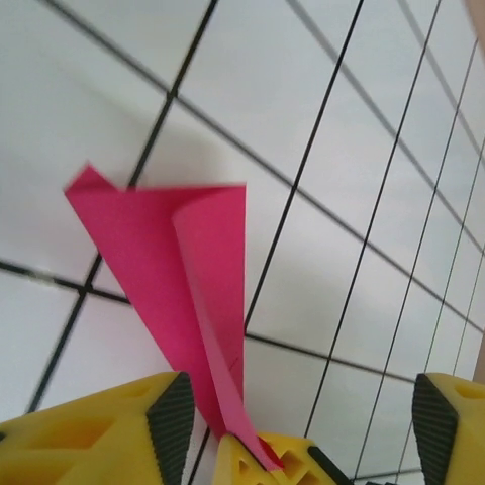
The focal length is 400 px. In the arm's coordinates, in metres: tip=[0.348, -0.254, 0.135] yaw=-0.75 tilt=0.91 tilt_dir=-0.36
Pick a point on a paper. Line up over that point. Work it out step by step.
Paper: pixel (168, 263)
Spot straight below the gripper: (83, 294)
Gap right in the picture ≈ 0.037 m
Gap up in the picture ≈ 0.009 m
Picture right, in the arm's axes = (cos(yaw), sin(yaw)) = (cos(-0.75), sin(-0.75)) = (0.732, -0.682)
Picture up, in the arm's axes = (-sin(yaw), cos(yaw)) = (0.682, 0.732)
Move = gap right · picture right + gap up · picture up = 0.037 · (0.732, -0.682) + 0.009 · (0.682, 0.732) = (0.033, -0.019) m
Goal = tip + move = (0.348, -0.254) + (0.033, -0.019) = (0.381, -0.273) m
Distance to move = √(0.033² + (-0.019)²) = 0.038 m
Lined up already (within 0.02 m)? 0.038 ≥ 0.02, so no
